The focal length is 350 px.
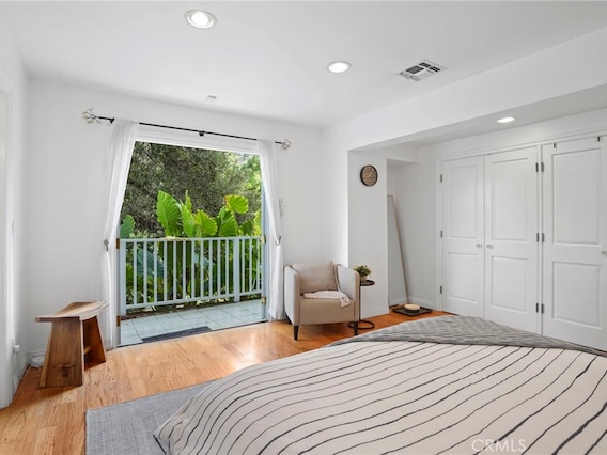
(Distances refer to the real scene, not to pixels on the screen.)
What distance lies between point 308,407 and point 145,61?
2.68 metres

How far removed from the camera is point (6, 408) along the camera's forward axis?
2288 millimetres

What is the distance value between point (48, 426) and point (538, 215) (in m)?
4.42

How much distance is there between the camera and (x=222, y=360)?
10.2 feet

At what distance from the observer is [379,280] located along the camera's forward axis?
4.53 meters

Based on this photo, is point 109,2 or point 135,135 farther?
point 135,135

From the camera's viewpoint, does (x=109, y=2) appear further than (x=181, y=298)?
No

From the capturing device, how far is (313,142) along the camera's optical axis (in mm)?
4588

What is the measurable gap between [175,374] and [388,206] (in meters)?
3.56

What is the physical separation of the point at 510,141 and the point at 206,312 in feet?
14.1

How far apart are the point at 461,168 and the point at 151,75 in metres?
3.58

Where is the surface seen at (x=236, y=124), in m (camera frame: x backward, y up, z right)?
(-4.01, 1.16, -0.75)

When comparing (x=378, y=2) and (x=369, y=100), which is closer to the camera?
(x=378, y=2)

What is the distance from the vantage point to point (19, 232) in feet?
8.96

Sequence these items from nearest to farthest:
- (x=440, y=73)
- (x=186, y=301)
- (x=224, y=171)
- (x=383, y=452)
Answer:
(x=383, y=452), (x=440, y=73), (x=186, y=301), (x=224, y=171)

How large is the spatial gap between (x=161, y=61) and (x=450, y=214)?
12.0 feet

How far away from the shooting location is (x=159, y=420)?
6.98 feet

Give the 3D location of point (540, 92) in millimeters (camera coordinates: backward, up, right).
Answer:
(-2467, 952, 1668)

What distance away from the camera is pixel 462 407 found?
1.07m

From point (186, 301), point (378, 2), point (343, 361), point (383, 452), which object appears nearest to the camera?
point (383, 452)

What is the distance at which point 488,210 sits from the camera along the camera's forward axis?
412 cm

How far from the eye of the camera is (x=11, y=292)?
2420 mm

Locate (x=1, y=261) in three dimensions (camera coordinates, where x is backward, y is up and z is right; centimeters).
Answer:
(-227, -21, -190)
